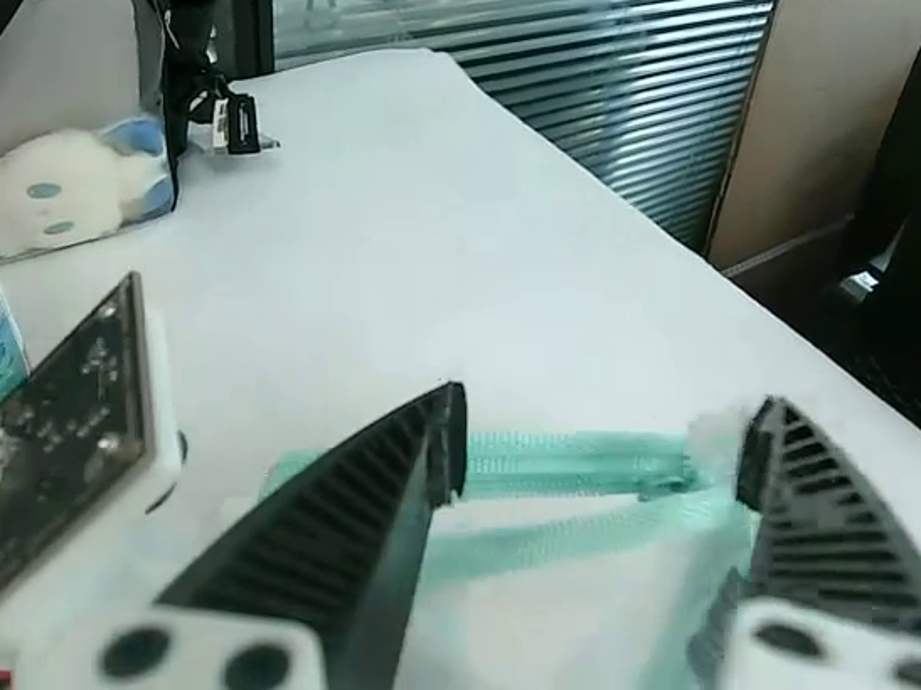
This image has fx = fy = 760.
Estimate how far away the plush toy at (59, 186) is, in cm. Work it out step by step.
Real span ≈ 6.9 cm
Endpoints: (49, 134), (71, 243)
Apparent span = √((71 − 49)² + (243 − 134)²) = 111 px
Depth = focal length × real span ÷ apparent span = 760 × 6.9 ÷ 111 = 47.2 cm
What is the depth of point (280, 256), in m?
0.503
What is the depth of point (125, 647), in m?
0.075
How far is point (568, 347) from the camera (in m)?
0.483
